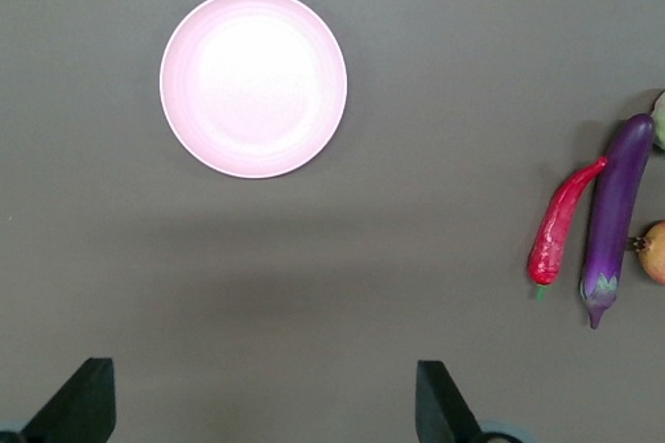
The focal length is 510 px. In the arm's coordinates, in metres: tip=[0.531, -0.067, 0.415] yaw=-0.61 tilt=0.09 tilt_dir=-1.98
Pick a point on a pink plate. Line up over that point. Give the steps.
Pink plate: at (252, 66)
Going straight down, the gripper lands at: (283, 170)
Offset right in the image ≈ -0.031 m
Offset up in the image ≈ 0.113 m
Image right, in the arm's axes = (cos(yaw), sin(yaw)) = (cos(-0.61), sin(-0.61)) = (0.820, -0.573)
Image up, in the arm's axes = (-sin(yaw), cos(yaw)) = (0.573, 0.820)
Move = offset right · image right + offset up · image up = -0.031 · (0.820, -0.573) + 0.113 · (0.573, 0.820) = (0.039, 0.110) m
New position = tip + move = (0.531, -0.067) + (0.039, 0.110) = (0.570, 0.043) m
Distance to move = √(0.039² + 0.110²) = 0.117 m
Lined up already (within 0.02 m)? 0.117 ≥ 0.02, so no
